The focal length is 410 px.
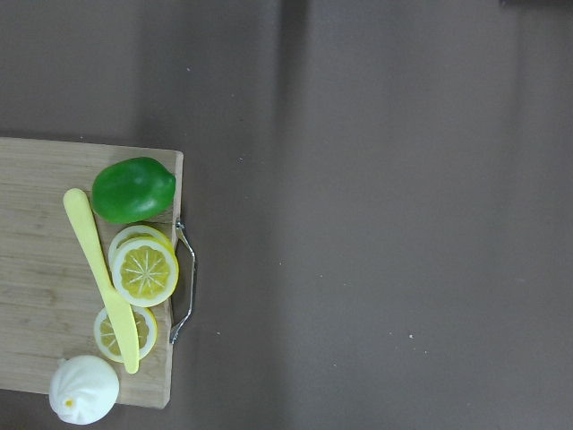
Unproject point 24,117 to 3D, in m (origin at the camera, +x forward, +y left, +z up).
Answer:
(0.383, 0.244, 0.089)

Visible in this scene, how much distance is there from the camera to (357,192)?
36.2 cm

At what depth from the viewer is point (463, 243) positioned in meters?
0.358

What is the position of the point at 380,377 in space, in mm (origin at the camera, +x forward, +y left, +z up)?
(376, -85, -149)

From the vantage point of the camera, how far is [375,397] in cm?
37.8

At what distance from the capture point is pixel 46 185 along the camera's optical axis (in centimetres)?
37.1

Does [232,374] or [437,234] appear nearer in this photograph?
[437,234]

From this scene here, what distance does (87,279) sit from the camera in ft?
1.230

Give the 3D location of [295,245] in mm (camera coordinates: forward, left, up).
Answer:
(372, -7, -28)

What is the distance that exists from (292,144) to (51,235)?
0.232 meters

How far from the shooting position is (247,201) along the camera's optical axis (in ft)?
1.220

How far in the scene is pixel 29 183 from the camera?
37.2cm

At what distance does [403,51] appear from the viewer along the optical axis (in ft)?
1.142

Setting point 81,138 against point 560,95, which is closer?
point 560,95

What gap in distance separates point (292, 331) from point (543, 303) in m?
0.221

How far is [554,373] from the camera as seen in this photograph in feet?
1.187

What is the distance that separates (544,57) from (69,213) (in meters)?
0.423

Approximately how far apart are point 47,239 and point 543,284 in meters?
0.439

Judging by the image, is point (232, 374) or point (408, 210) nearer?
point (408, 210)

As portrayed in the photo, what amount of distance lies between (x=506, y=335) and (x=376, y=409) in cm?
13.3

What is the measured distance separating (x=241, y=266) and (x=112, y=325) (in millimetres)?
125
